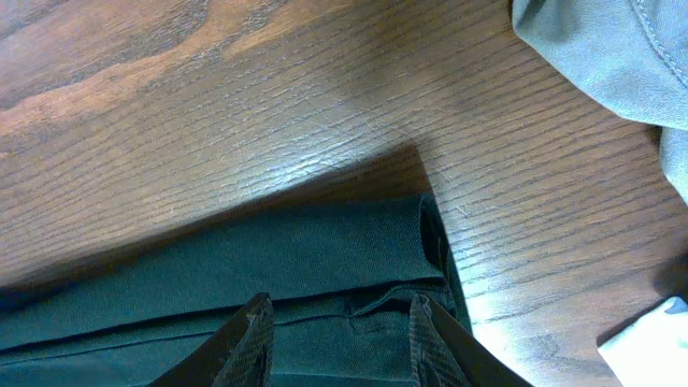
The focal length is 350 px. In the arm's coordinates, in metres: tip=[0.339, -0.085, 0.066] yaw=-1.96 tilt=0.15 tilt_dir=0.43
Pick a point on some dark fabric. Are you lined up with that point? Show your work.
Dark fabric: at (340, 259)
Where the gripper would land: (357, 225)
Offset right in the picture ≈ -0.007 m
Offset up in the picture ≈ -0.016 m
Picture right, in the arm's axes = (cos(yaw), sin(yaw)) = (cos(-1.96), sin(-1.96)) = (-0.379, -0.925)
Picture up, in the arm's axes = (-sin(yaw), cos(yaw)) = (0.925, -0.379)
Move = offset right · picture right + offset up · picture up = -0.007 · (-0.379, -0.925) + (-0.016) · (0.925, -0.379) = (-0.012, 0.013) m
New position = tip + move = (0.339, -0.085) + (-0.012, 0.013) = (0.327, -0.072) m
Length of the move = √((-0.012)² + 0.013²) = 0.018 m
Lined up (within 0.02 m)? 0.018 < 0.02, so yes
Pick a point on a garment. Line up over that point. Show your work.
Garment: at (613, 42)
Where the gripper would land: (357, 225)
Offset right in the picture ≈ 0.081 m
Offset up in the picture ≈ 0.074 m
Picture right, in the arm's axes = (cos(yaw), sin(yaw)) = (cos(-1.96), sin(-1.96)) = (-0.379, -0.925)
Picture up, in the arm's axes = (-sin(yaw), cos(yaw)) = (0.925, -0.379)
Move = offset right · picture right + offset up · picture up = 0.081 · (-0.379, -0.925) + 0.074 · (0.925, -0.379) = (0.038, -0.103) m
New position = tip + move = (0.339, -0.085) + (0.038, -0.103) = (0.377, -0.188) m
Length of the move = √(0.038² + (-0.103)²) = 0.110 m
Lined up before moving (within 0.02 m)? 0.110 ≥ 0.02, so no
